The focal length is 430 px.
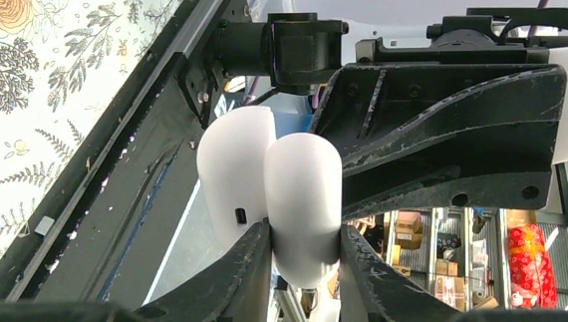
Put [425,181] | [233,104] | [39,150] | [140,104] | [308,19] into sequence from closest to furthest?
[425,181] < [39,150] < [140,104] < [308,19] < [233,104]

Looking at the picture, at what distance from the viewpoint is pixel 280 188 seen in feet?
0.405

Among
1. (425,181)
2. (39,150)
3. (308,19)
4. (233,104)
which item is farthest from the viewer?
(233,104)

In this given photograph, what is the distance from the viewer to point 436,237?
4.063 metres

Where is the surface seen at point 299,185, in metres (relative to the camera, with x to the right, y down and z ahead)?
(0.005, 0.007, 0.121)

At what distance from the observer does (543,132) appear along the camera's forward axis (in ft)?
0.601

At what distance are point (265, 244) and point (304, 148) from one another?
0.096ft

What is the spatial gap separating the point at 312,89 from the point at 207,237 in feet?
0.735

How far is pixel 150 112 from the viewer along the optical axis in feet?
1.359

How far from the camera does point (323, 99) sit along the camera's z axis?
199 mm

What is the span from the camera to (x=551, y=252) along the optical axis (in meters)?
4.041

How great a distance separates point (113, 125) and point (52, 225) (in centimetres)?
9.7

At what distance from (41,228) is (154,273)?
0.142 metres

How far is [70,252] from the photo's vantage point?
0.328 metres

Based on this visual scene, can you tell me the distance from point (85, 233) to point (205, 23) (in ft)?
0.885

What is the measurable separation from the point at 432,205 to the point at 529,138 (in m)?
0.054

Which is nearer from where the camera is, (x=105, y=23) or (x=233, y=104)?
(x=105, y=23)

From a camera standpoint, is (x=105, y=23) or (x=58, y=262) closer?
(x=58, y=262)

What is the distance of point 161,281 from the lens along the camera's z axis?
0.445m

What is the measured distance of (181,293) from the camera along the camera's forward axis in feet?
0.276

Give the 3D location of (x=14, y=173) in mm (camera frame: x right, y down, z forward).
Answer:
(-172, 9, 282)

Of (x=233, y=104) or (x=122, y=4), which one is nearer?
(x=122, y=4)

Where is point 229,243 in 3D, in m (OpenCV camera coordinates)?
(-0.019, 0.030, 0.155)
